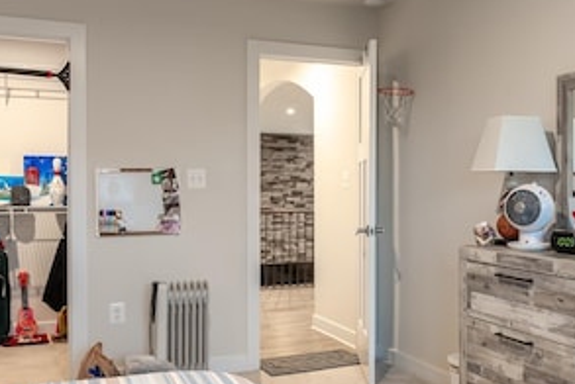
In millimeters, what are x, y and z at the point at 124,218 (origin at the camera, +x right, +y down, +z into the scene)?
(-982, 162, 3809)

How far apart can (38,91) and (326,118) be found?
2.64 meters

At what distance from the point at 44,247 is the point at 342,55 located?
317 cm

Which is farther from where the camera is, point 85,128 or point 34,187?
point 34,187

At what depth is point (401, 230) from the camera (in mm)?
4143

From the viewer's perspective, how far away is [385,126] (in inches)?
168

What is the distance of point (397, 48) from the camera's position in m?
4.22

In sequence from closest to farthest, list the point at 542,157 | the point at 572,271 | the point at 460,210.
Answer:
the point at 572,271 → the point at 542,157 → the point at 460,210

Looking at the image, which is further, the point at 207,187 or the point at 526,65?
the point at 207,187

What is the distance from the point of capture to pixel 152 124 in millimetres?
3872

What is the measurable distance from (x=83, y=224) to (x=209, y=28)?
1446mm

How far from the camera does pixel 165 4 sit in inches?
154

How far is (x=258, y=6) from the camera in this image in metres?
4.10

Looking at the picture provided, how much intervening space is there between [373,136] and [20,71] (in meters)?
2.29

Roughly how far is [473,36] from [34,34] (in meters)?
2.49

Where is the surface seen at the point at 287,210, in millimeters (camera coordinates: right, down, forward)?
(8, 254, 8438)

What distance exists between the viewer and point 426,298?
3874 millimetres

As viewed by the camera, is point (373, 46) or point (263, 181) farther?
point (263, 181)

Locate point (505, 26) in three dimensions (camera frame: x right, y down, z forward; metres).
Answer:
(1.13, -0.86, 3.22)

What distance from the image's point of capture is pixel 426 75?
3.88 meters

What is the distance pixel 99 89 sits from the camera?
12.3 feet

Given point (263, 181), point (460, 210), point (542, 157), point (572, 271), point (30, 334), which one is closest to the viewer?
point (572, 271)

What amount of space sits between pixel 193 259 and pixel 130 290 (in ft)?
1.39
